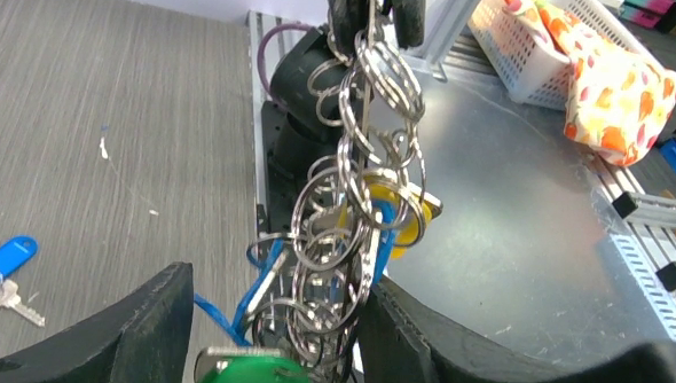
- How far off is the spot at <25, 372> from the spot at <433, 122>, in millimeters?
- 674 millimeters
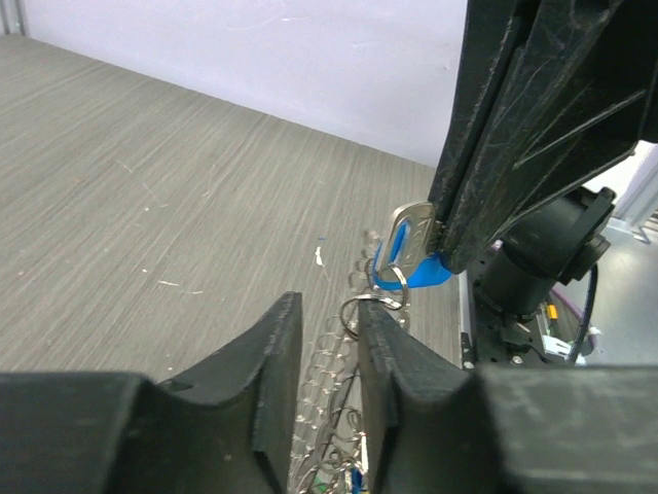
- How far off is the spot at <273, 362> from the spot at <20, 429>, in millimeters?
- 60 millimeters
